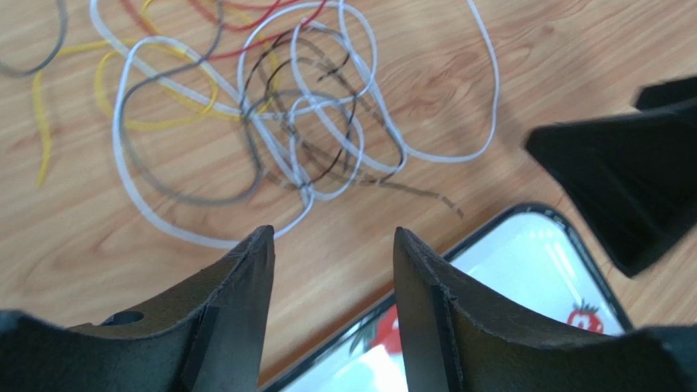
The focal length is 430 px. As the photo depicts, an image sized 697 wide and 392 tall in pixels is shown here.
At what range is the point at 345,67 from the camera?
28.9cm

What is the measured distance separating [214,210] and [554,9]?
324 mm

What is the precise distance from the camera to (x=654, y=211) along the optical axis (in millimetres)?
164

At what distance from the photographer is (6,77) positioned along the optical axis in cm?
22.2

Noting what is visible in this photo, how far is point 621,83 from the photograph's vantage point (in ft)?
1.229

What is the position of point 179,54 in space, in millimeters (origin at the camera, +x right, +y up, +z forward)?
(-102, 85, 253)

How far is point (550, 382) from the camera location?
0.048 metres

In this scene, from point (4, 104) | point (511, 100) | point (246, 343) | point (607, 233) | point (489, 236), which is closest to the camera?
point (246, 343)

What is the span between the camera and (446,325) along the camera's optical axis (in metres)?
0.080

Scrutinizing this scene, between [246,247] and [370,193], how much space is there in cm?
16.6

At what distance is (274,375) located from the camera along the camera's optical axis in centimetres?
24.2

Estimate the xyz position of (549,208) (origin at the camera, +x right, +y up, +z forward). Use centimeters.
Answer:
(14.0, -0.8, 30.3)

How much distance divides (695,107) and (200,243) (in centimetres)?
22.6

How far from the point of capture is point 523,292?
0.986ft

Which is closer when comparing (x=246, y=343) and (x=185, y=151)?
(x=246, y=343)

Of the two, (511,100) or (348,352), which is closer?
(348,352)

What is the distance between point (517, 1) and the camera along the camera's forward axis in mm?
352

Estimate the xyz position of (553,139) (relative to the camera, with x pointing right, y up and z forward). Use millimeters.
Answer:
(92, 26, 195)

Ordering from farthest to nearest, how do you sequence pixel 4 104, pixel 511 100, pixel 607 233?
pixel 511 100 > pixel 4 104 > pixel 607 233

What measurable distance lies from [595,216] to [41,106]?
280mm

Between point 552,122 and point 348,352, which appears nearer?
point 348,352

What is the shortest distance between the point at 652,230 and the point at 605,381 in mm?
155

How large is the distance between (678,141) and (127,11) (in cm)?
27.9
